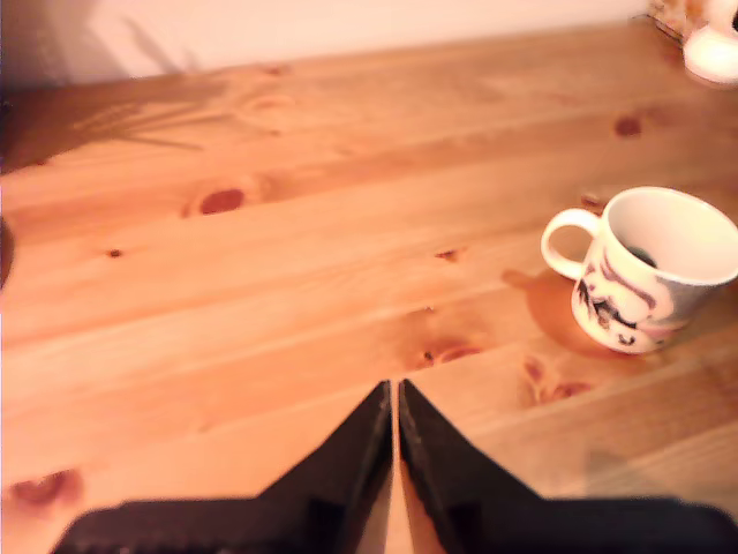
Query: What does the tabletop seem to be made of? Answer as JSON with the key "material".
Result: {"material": "wood"}
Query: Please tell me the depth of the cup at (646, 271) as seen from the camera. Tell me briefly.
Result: The camera is 297 mm from the cup at (646, 271).
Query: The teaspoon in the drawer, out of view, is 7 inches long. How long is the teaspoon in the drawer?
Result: 7 inches
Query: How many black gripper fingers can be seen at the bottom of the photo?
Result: There are two black gripper fingers.
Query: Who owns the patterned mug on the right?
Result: I can't tell from the photo who owns the mug.
